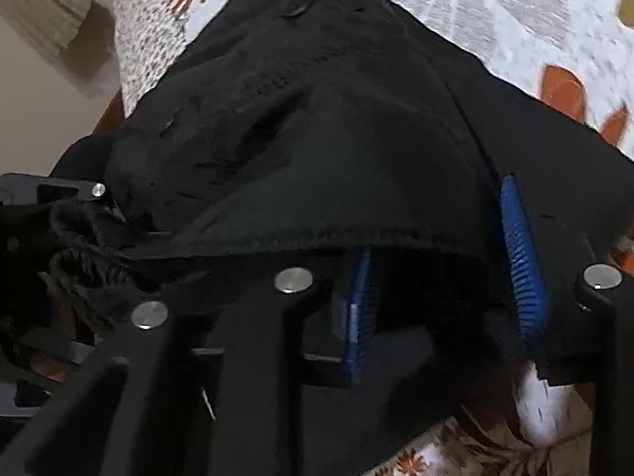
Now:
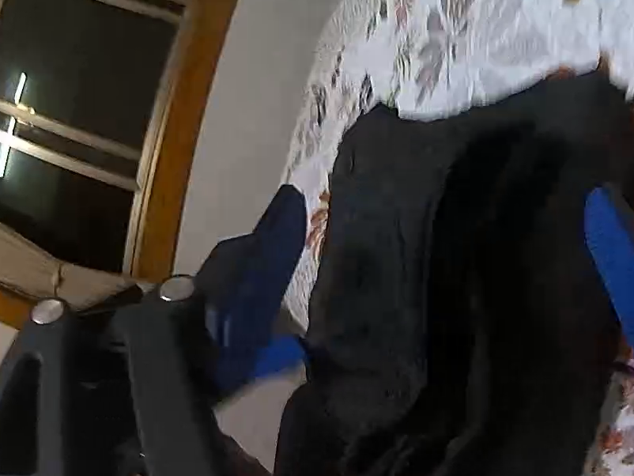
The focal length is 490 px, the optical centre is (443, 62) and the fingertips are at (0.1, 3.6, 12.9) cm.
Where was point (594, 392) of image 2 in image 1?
[414, 418]
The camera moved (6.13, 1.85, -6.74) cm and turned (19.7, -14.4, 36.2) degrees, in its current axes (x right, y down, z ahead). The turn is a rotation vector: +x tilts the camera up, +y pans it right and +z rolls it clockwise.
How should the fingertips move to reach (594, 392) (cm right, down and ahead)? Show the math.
In image 1: (414, 418)
Lens distortion: too large to triangulate
Depth: about 15.1 cm
Right of the camera: about 5.8 cm
Down from the camera: about 12.8 cm
From the fingertips = (right, down, depth) - fingertips = (5.8, 12.8, 15.1) - (0.1, 3.6, 12.9) = (5.7, 9.2, 2.2) cm
Between the fingers? no
